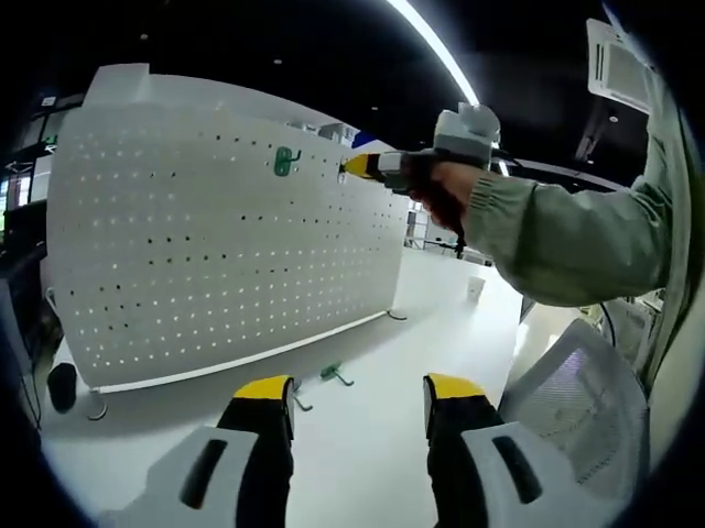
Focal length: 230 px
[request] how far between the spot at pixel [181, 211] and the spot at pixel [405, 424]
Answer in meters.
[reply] 0.389 m
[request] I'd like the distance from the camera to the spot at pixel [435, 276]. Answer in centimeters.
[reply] 115.3 cm
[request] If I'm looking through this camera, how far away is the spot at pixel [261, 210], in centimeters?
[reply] 29.7 cm
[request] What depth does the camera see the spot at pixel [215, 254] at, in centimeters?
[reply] 26.2 cm
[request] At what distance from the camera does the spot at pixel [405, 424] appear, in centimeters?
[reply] 25.5 cm
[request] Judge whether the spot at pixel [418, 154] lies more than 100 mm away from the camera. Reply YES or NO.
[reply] YES
